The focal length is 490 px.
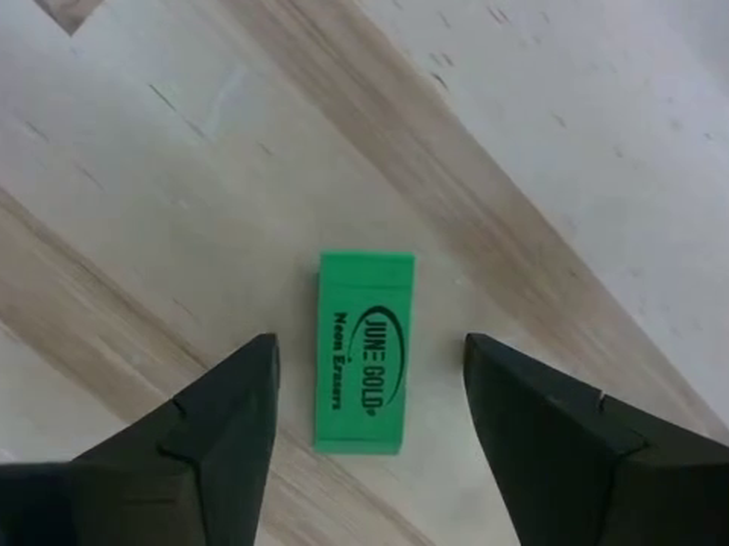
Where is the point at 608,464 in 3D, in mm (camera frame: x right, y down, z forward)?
(30, 24, 63)

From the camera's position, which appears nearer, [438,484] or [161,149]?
[161,149]

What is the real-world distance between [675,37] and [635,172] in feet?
0.090

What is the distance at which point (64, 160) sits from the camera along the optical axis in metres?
0.096

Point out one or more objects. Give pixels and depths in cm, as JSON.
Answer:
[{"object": "green eraser", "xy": [365, 349], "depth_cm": 10.5}]

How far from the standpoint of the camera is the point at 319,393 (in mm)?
107

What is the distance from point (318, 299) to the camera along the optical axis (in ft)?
0.354

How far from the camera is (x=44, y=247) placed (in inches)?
3.93

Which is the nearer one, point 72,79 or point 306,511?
point 72,79

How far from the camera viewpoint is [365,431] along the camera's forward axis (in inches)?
4.32

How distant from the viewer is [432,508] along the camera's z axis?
0.401 feet

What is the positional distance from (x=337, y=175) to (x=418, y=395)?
0.053 m

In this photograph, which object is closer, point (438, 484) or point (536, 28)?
point (536, 28)

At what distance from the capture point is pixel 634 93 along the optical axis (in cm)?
10.4

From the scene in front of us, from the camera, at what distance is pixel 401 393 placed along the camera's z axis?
108 millimetres

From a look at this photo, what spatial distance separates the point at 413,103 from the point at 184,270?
2.33 inches

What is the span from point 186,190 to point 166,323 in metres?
0.030

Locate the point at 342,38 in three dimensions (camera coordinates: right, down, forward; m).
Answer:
(-0.004, -0.046, 0.096)
